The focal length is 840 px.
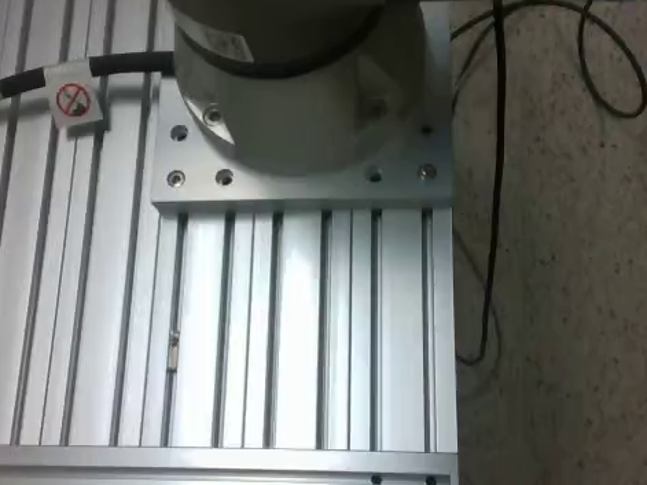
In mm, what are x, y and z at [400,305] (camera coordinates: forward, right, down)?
(485, 45, 37)

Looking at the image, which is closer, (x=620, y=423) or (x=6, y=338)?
(x=6, y=338)

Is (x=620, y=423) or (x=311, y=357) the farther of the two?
(x=620, y=423)

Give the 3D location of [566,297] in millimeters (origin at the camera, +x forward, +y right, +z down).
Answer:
(1266, 363, 82)

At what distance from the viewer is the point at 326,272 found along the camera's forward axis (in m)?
0.498

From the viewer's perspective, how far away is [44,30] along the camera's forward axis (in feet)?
1.869

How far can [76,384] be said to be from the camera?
1.625 feet

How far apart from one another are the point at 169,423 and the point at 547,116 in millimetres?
1026

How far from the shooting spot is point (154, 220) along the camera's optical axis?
1.697 feet

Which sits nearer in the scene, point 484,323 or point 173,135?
point 173,135

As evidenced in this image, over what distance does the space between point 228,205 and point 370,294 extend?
10.0 centimetres

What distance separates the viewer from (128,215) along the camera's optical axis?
520mm

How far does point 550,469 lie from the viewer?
1198 mm

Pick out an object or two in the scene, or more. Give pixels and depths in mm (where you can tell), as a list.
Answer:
- grooved metal plate (307,338): 484 mm
- grey cable (6,92)

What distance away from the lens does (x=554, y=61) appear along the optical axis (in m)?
1.381

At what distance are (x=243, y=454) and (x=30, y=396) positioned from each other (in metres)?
0.136

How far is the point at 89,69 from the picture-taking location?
51.9cm

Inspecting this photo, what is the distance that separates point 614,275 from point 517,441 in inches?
11.37
